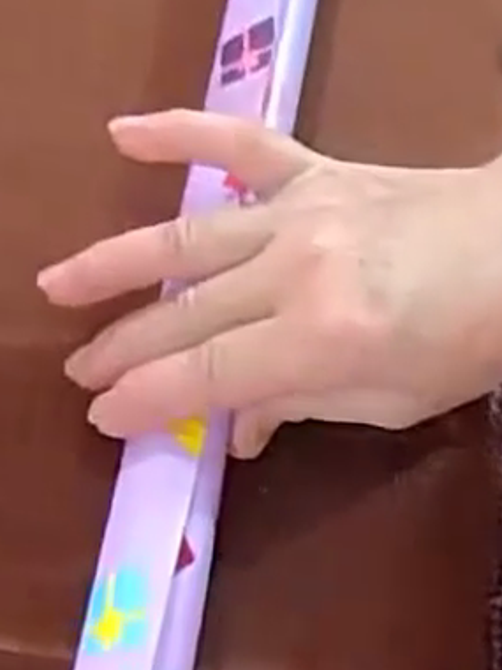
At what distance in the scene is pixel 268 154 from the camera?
33.8cm

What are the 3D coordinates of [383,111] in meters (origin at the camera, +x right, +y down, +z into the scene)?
(0.051, -0.085, 0.443)

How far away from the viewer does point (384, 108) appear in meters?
0.443

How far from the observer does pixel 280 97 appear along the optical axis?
1.241 feet

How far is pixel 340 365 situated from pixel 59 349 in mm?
102

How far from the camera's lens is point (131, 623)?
32.3 cm

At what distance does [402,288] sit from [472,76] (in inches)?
5.97

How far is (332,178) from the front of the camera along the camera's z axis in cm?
33.8

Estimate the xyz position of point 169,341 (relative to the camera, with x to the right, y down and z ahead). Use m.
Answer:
(-0.023, 0.001, 0.339)

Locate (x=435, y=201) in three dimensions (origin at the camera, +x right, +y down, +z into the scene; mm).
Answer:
(53, -38, 337)

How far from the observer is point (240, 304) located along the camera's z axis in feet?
1.076

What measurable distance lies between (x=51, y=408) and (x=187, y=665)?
90mm

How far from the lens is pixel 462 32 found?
43.5cm

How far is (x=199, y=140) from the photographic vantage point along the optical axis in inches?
13.34

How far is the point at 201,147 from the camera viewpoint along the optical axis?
340 mm
